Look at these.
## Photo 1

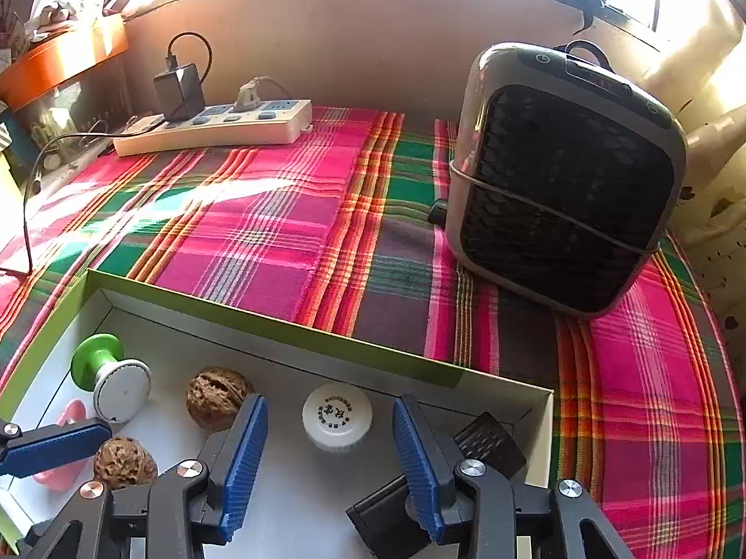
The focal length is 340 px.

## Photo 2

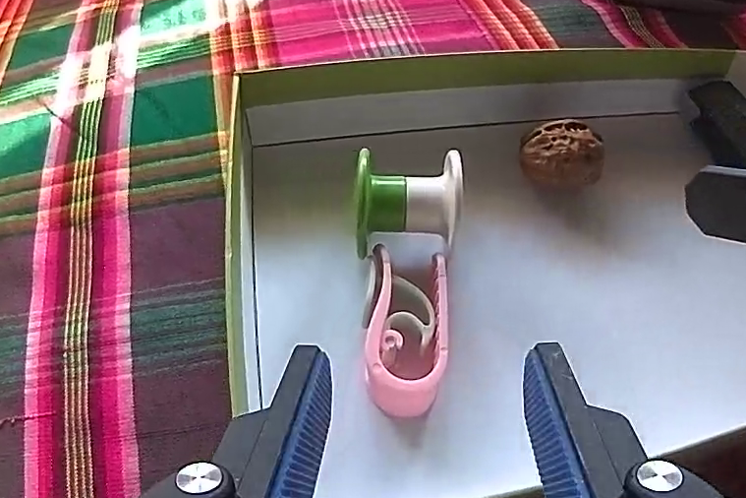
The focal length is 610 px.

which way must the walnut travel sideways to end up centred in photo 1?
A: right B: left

A

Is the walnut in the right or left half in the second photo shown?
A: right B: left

A

